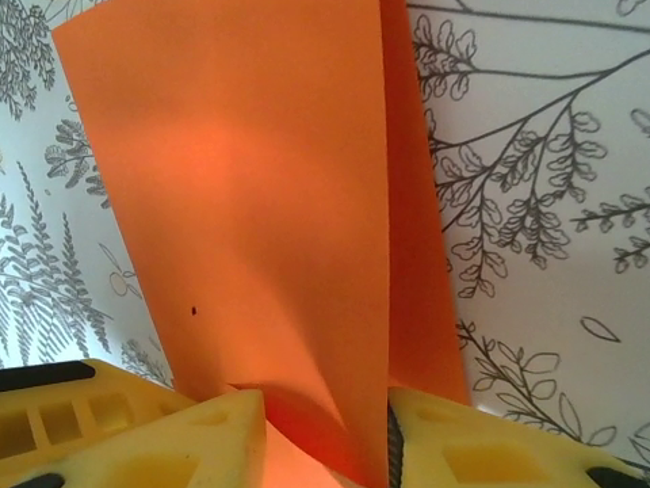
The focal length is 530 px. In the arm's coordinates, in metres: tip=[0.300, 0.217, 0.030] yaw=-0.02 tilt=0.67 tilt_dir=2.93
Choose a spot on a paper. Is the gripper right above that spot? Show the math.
Paper: at (244, 156)
Spot straight below the gripper: (350, 385)
Gap right in the image ≈ -0.030 m
Gap up in the image ≈ 0.039 m
Image right, in the arm's axes = (cos(yaw), sin(yaw)) = (cos(-0.02), sin(-0.02)) = (1.000, -0.020)
Image up, in the arm's axes = (-sin(yaw), cos(yaw)) = (0.020, 1.000)
Move = gap right × image right + gap up × image up = -0.030 × (1.000, -0.020) + 0.039 × (0.020, 1.000) = (-0.029, 0.040) m
New position = tip + move = (0.300, 0.217) + (-0.029, 0.040) = (0.271, 0.257) m
Distance to move = √((-0.029)² + 0.040²) = 0.049 m
Lined up (within 0.02 m)? 0.049 ≥ 0.02, so no
